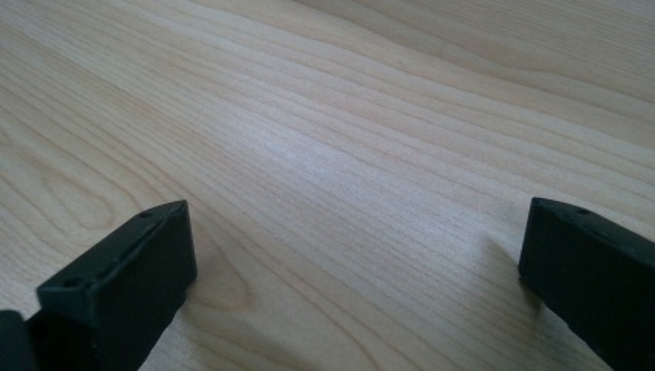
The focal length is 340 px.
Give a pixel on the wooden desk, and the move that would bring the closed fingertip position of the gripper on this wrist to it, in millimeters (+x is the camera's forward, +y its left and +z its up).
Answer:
[348,116], offset (10, 1, 31)

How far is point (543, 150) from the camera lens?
0.381 feet

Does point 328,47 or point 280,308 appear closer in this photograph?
point 280,308

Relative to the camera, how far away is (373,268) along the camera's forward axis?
98 mm

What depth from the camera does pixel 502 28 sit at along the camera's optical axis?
14.4cm

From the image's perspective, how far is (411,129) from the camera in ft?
0.39

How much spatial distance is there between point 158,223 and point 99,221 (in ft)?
0.16

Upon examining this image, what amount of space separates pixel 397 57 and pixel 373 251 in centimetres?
8.1

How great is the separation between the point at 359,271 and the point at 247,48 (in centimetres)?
10.0

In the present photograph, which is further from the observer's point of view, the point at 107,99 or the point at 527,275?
the point at 107,99

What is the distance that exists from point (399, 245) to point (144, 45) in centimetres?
12.9

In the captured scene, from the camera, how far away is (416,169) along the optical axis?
113mm

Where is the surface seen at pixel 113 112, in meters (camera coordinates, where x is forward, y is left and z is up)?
(0.123, 0.078, 0.027)

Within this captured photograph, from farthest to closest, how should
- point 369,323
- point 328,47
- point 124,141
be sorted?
point 328,47 → point 124,141 → point 369,323

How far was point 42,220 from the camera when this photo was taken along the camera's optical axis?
103 mm

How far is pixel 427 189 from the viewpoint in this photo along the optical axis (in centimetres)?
10.9

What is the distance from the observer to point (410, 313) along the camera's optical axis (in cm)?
9.2

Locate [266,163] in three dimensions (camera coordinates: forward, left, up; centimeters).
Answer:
(11.3, 2.0, 0.7)
